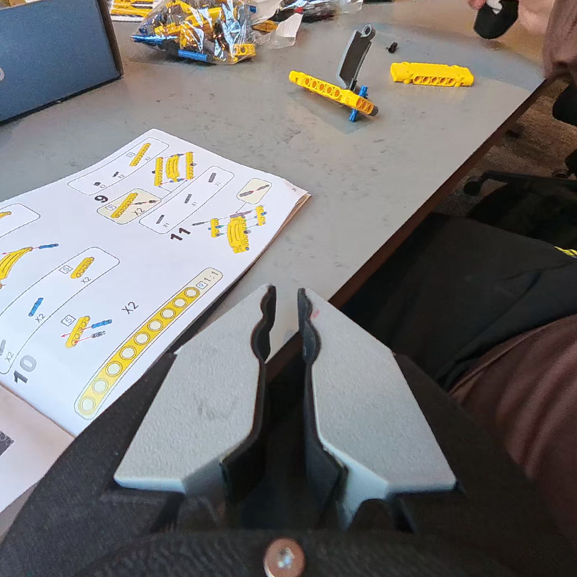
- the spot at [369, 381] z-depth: 8 cm
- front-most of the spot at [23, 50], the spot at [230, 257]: the spot at [230, 257]
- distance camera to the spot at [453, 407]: 8 cm
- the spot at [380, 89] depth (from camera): 33 cm
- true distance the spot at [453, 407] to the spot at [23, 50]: 32 cm
